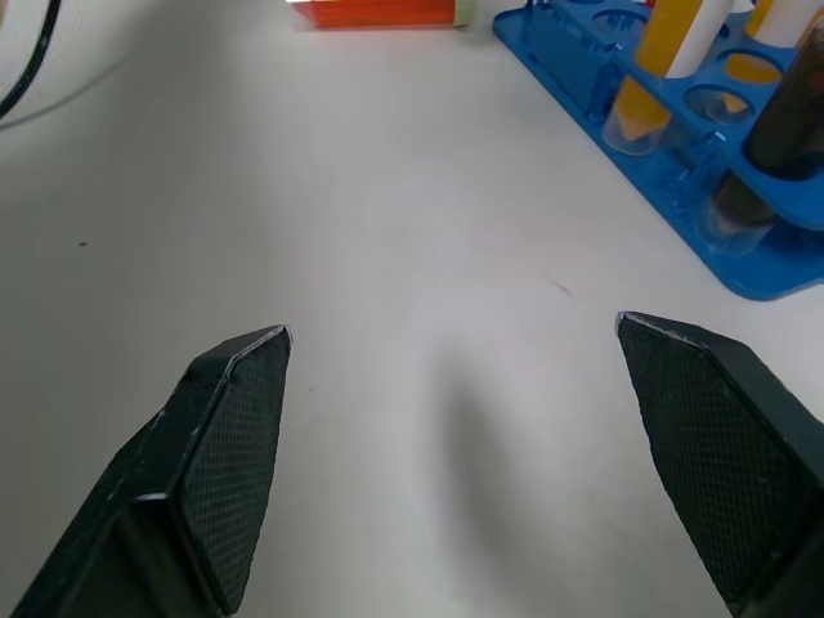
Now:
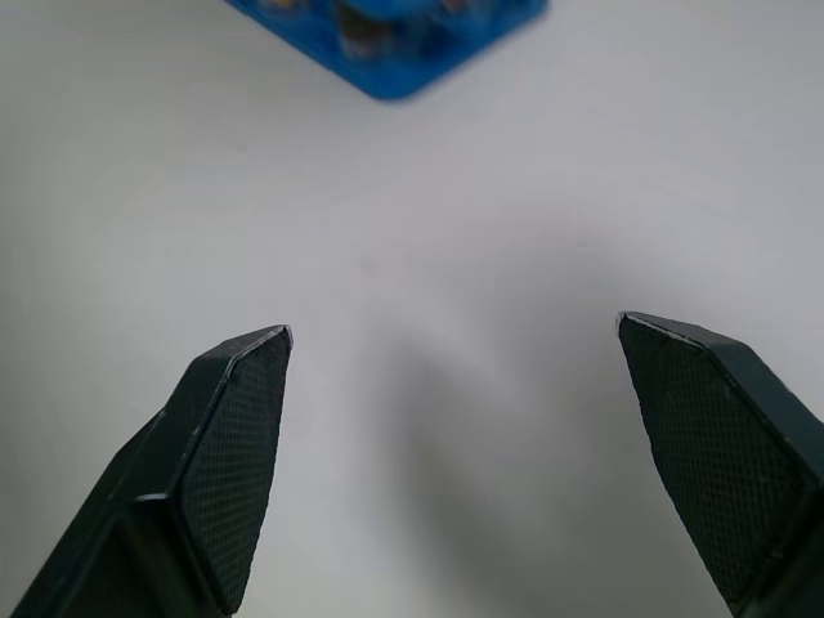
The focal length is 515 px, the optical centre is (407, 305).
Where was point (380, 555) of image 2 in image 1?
out of view
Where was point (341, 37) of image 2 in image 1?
[714, 199]
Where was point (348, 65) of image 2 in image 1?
[705, 226]
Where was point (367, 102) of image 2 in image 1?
[715, 275]
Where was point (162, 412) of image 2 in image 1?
on the gripper
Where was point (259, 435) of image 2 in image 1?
on the gripper
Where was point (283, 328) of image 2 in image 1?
on the gripper
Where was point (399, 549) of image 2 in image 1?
out of view
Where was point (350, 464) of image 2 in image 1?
out of view
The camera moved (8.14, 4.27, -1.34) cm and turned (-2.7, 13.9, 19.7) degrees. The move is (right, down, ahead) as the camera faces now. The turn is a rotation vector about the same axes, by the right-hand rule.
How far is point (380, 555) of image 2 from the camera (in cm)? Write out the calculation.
Same point in image 1: out of view, so can't triangulate
Depth by eye: about 12.6 cm
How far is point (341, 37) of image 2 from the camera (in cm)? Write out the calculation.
Same point in image 1: (714, 199)
Lens distortion: small
With the camera's turn undone = (714, 199) rotated by (2.7, -13.9, -19.7) degrees = (517, 115)
Parallax in x = 517 - 341 = 176 px
Pixels from centre = 517 - 407 = 110 px
Depth = (focal length * move right - pixels from centre * move ahead) / parallax = (515 * 8.14 - 110 * (-1.34)) / 176 = (4192.1 - (-147.4)) / 176 = 4339.5 / 176 = 24.7 cm
